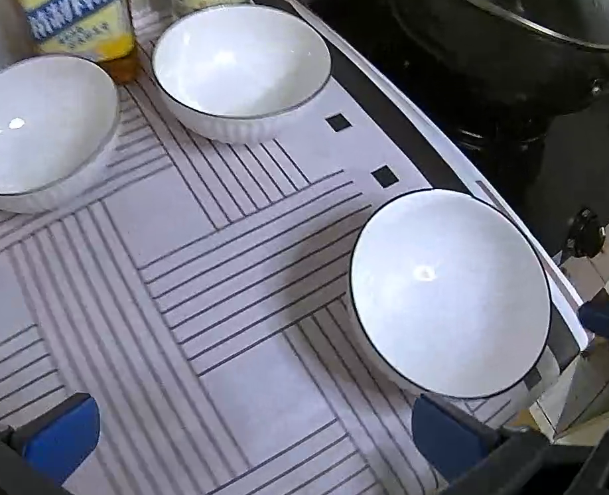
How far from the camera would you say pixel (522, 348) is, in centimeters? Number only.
25.4
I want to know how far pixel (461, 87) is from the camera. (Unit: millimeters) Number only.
410
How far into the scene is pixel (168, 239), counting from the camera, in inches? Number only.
12.4
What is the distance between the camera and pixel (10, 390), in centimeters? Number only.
25.4
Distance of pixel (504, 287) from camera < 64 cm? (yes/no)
yes
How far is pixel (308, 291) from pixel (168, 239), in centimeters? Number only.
9.5
